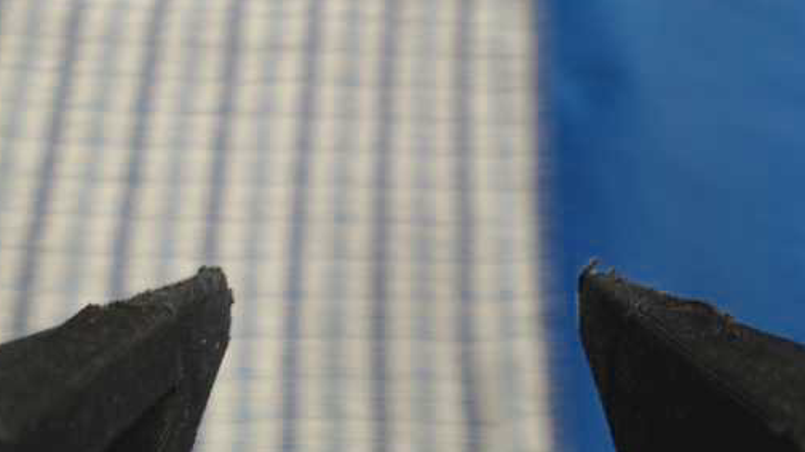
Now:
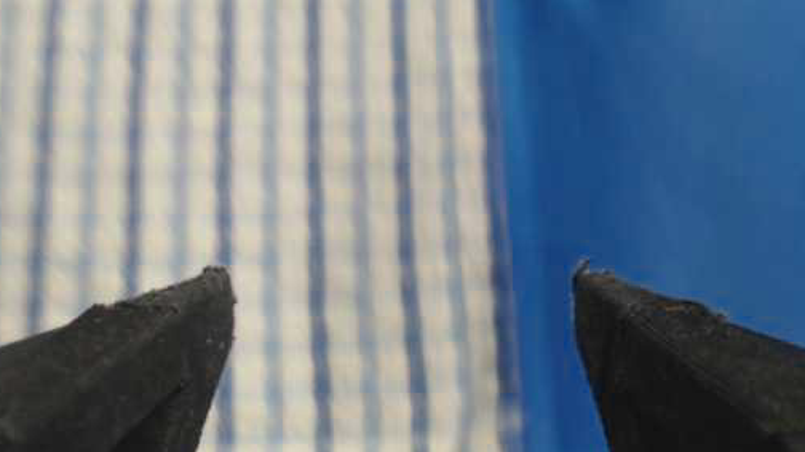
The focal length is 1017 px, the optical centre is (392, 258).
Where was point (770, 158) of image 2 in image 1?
[756, 247]
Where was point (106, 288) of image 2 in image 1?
hidden
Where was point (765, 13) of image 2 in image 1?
[756, 117]
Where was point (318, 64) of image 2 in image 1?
[345, 126]
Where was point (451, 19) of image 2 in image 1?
[469, 97]
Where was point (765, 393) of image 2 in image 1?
on the gripper
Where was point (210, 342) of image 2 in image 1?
on the gripper
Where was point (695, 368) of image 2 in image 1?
on the gripper
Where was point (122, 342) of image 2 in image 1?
on the gripper
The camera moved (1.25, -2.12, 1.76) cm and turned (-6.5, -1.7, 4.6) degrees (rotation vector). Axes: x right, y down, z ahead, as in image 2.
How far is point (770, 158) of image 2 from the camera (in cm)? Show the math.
Same point in image 1: (756, 247)
Lens distortion: small
Corrected for the turn = (756, 247) rotated by (6.5, 1.7, -4.6) degrees = (787, 99)
Parallax in y = 99 - 158 = -59 px
Pixels from centre = 99 - 258 = -159 px
Depth = (focal length * move down - pixels from centre * move ahead) / parallax = (1017 * (-2.12) - (-159) * 1.76) / (-59) = (-2156.04 - (-279.84)) / (-59) = -1876.2 / (-59) = 31.8 cm
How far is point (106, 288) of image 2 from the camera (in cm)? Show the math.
Same point in image 1: hidden, so can't triangulate
Estimated depth ~ 29.6 cm
